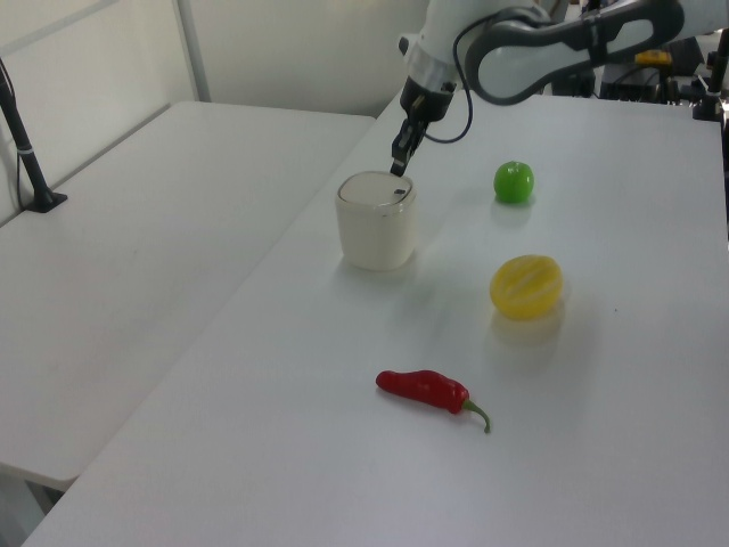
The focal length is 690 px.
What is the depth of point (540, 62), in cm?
85.5
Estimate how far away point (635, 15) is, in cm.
81.0
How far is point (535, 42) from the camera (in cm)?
84.7
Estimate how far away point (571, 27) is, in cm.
83.2
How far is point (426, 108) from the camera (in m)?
1.03
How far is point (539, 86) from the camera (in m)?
0.88
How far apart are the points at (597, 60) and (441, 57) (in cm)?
21.9
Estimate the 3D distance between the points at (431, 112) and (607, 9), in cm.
29.2
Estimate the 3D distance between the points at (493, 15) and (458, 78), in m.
0.10
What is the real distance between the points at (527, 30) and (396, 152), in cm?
28.8
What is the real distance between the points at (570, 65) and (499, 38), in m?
0.09
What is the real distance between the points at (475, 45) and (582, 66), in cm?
13.5
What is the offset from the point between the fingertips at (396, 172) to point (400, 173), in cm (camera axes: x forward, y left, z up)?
-1.0, -0.5, -0.3
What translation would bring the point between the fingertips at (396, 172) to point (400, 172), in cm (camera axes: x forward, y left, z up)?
-1.4, -0.5, -0.2
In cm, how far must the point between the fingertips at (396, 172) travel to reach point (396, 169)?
1.8
